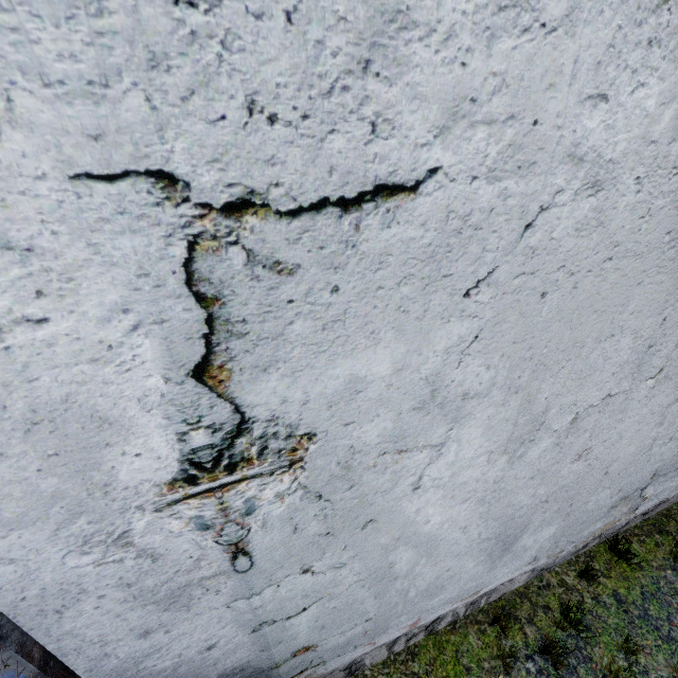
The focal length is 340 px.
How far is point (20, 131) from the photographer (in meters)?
0.86

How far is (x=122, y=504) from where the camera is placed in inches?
61.0

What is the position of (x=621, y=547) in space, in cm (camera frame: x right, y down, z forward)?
(425, 313, 510)

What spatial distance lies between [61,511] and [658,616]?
670cm

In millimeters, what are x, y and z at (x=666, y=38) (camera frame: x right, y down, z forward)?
(1346, -1233, 1392)

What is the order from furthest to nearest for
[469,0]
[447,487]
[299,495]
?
[447,487] → [299,495] → [469,0]

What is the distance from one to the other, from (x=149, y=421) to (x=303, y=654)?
3.15 meters

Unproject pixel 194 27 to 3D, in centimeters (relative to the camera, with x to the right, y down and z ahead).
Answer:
(-38, -81, 88)

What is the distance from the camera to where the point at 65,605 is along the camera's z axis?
1.73m

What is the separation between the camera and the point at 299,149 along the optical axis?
111 cm

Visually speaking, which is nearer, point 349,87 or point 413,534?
point 349,87

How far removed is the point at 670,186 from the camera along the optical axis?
184 cm

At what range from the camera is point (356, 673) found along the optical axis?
3.98 metres

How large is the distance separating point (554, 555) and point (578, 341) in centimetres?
397

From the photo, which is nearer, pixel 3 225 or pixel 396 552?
pixel 3 225

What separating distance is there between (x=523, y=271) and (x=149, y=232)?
1694 millimetres

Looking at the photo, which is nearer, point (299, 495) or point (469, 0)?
point (469, 0)

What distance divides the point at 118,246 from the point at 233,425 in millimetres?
874

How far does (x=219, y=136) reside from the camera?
39.9 inches

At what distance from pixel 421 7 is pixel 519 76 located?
47 cm

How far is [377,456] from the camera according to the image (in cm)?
207

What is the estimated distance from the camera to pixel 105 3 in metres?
0.81

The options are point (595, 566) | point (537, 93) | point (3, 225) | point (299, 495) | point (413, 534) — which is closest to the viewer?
point (3, 225)
